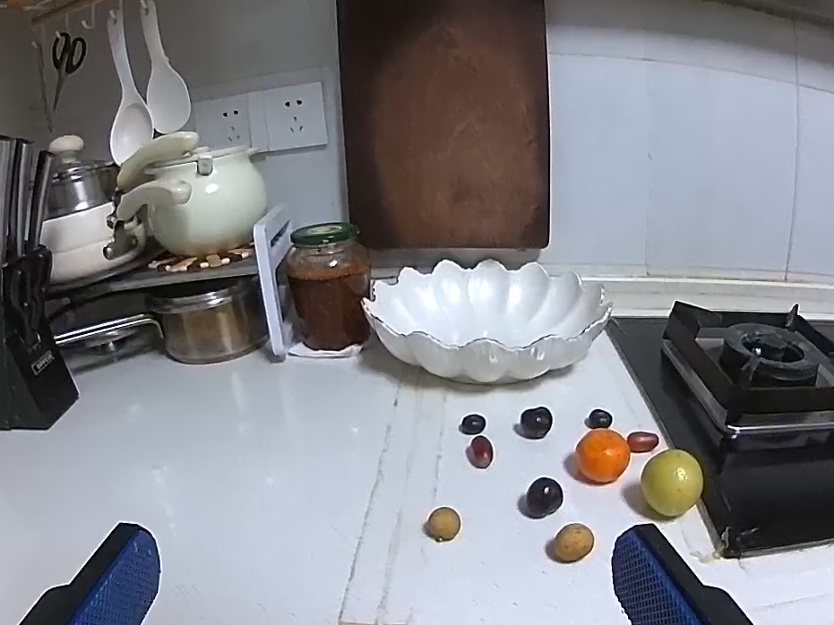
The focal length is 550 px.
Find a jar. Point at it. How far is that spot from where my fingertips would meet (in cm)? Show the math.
Where the fingertips would meet: at (383, 513), depth ≈ 13.1 cm
Jar: at (327, 286), depth ≈ 63.2 cm
Forward = object depth - fingertip depth = 63.2 - 13.1 = 50.1 cm
Right of the fingertips ≈ -6.6 cm
Down from the fingertips ≈ -13.1 cm
Distance = √(forward² + right² + down²) = √(50.1² + (-6.6)² + (-13.1)²) = 52.2 cm
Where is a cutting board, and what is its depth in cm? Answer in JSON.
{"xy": [446, 107], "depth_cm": 64.3}
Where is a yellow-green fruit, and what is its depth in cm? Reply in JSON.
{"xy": [672, 483], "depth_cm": 34.5}
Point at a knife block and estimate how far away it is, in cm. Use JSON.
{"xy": [3, 336], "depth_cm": 49.1}
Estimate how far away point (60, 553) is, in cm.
37.0
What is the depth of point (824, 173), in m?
0.60
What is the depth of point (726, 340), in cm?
50.6
